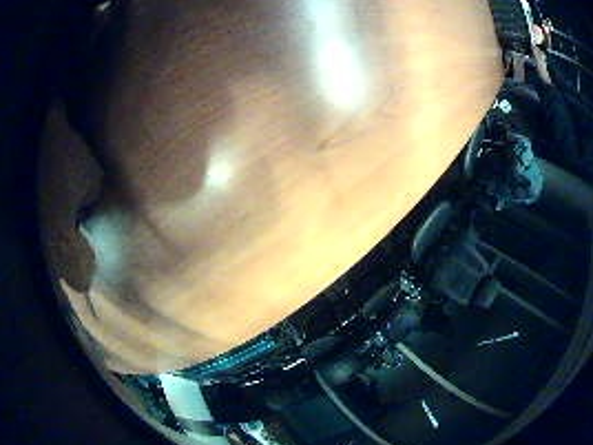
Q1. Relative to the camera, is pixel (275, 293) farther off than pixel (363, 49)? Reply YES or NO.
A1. YES

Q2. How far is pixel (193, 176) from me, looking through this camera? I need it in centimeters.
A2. 6.9 cm

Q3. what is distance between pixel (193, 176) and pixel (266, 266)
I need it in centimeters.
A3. 7.1 cm

